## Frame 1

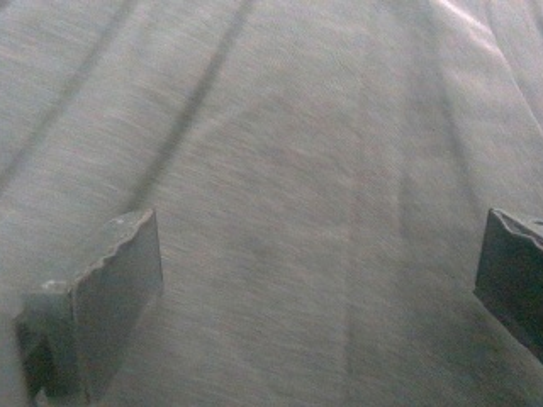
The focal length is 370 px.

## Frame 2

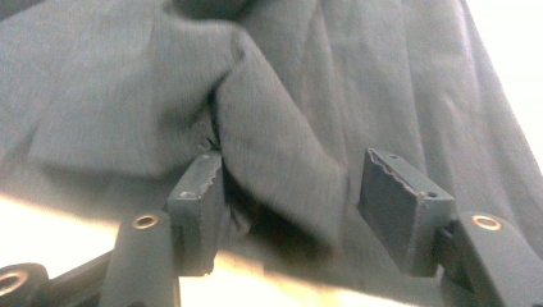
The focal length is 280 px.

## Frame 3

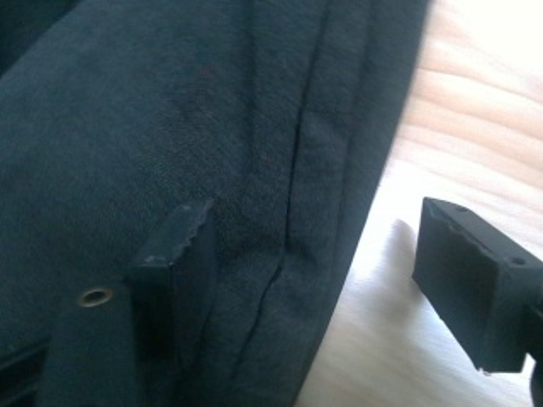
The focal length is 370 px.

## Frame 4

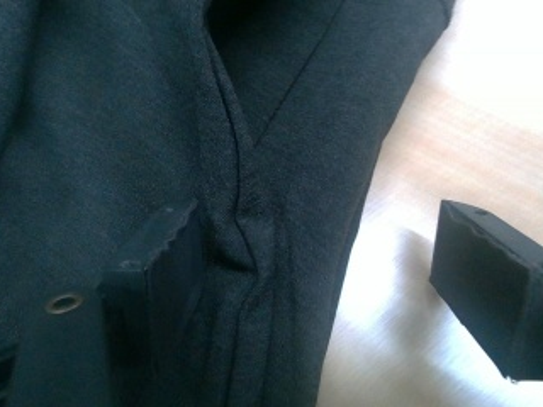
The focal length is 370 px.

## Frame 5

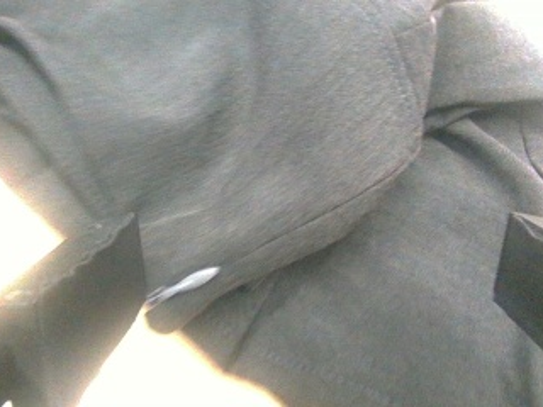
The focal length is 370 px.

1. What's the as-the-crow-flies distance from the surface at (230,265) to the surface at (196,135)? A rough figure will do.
The surface at (230,265) and the surface at (196,135) sit about 2 inches from each other.
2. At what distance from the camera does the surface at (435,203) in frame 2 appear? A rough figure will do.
Measured from the camera, the surface at (435,203) in frame 2 is 3 inches away.
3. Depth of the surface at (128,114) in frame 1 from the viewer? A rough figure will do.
The z-distance from the camera to the surface at (128,114) in frame 1 is 6 inches.
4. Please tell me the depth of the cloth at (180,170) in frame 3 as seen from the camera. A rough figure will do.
The cloth at (180,170) in frame 3 is at a depth of 5 inches.
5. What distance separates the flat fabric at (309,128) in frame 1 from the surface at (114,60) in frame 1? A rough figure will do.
The vector from the flat fabric at (309,128) in frame 1 to the surface at (114,60) in frame 1 has a length of 3 inches.
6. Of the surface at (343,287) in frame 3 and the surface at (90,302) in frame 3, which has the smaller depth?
Between the surface at (343,287) in frame 3 and the surface at (90,302) in frame 3, the one that comes first in depth is the surface at (90,302) in frame 3.
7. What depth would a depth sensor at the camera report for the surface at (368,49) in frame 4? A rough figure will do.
In camera coordinates, the surface at (368,49) in frame 4 has a depth of 6 inches.
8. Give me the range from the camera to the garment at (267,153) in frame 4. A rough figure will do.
The camera is separated from the garment at (267,153) in frame 4 by 5 inches.
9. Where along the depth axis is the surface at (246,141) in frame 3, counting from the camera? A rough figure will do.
The surface at (246,141) in frame 3 has a depth from the camera of 5 inches.
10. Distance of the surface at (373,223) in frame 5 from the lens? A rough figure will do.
The surface at (373,223) in frame 5 appears at a camera distance of 6 inches.
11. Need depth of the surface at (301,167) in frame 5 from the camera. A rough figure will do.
The surface at (301,167) in frame 5 appears at a camera distance of 5 inches.
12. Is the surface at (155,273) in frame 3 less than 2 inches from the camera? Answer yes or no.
no
